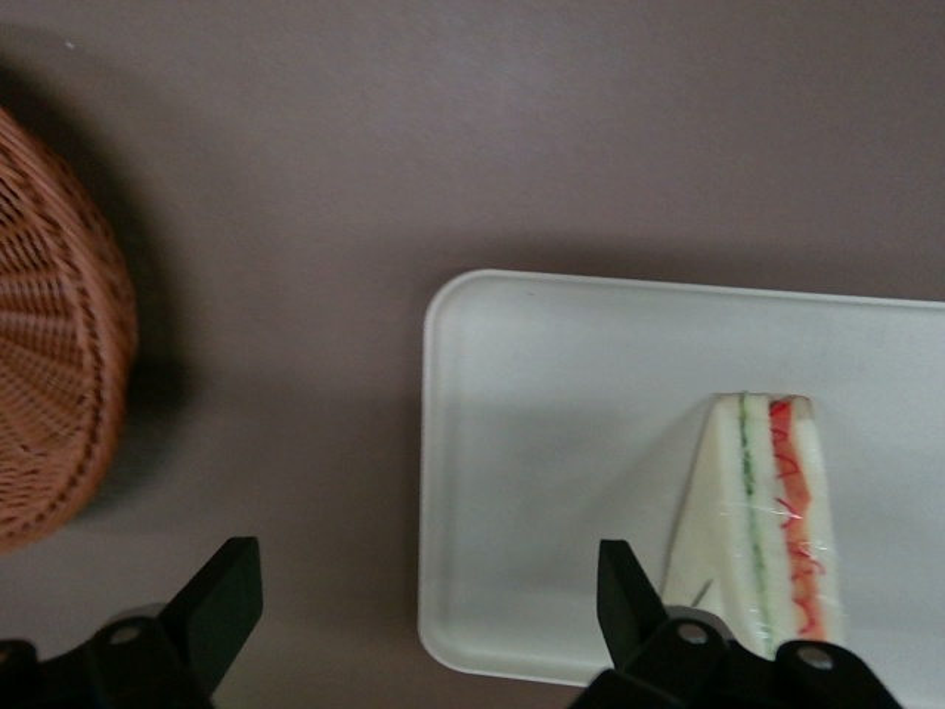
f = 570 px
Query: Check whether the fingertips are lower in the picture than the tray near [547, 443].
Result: Yes
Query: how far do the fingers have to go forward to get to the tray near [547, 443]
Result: 0.16 m
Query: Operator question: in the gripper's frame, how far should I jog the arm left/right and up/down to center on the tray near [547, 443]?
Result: 0.05 m right and 0.02 m down
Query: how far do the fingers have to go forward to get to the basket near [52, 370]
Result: 0.17 m
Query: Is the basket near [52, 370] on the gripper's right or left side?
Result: Left
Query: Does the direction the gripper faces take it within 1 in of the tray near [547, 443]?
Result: No
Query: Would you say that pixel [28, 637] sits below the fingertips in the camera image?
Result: Yes
